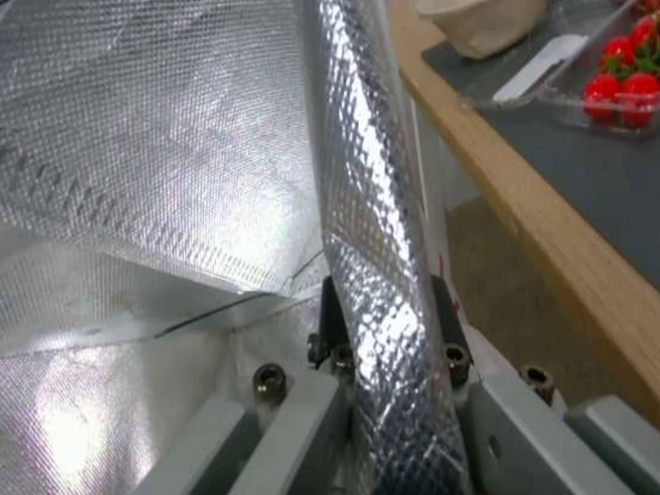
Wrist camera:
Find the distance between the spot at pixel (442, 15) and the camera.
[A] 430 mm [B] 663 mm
[A]
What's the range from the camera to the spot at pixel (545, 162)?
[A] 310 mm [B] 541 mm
[A]
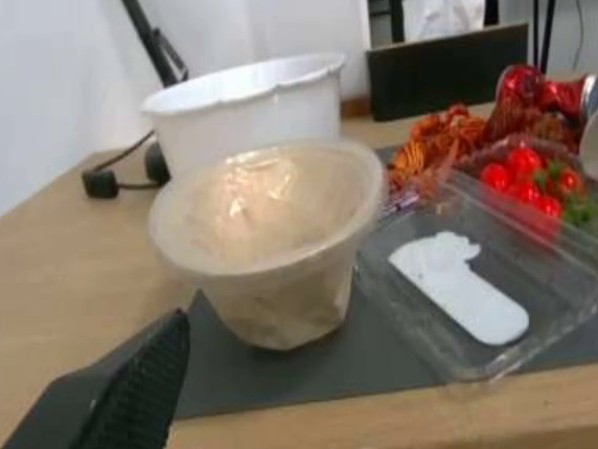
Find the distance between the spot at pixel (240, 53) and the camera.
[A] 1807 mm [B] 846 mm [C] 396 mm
[B]
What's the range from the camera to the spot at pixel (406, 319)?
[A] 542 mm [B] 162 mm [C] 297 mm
[C]
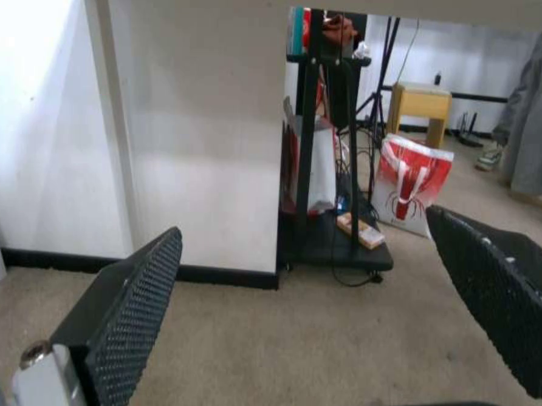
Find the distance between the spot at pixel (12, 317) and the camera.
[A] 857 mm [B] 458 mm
[A]
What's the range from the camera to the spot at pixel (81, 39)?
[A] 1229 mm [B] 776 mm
[B]
